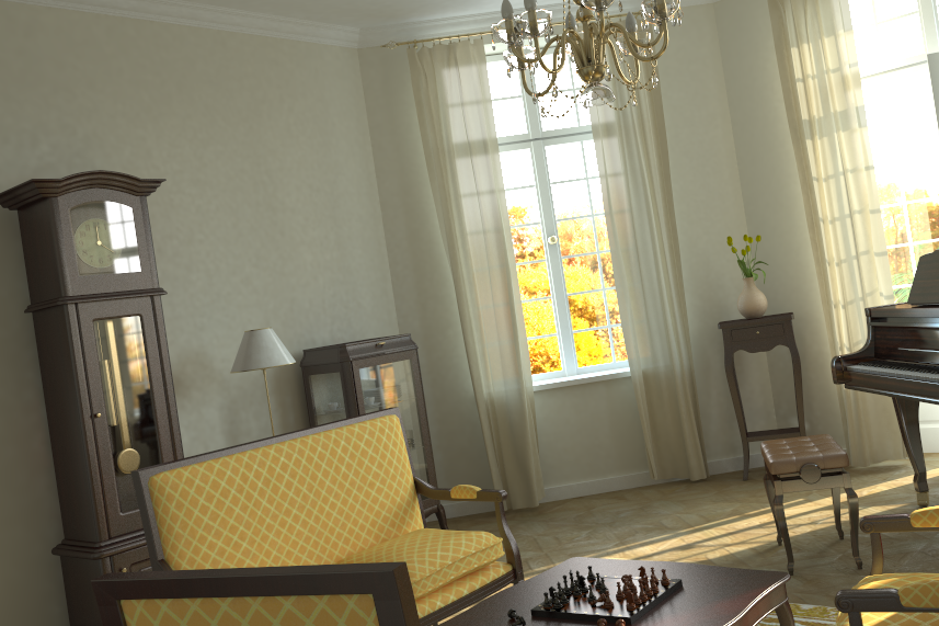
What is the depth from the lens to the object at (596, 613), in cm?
313.5
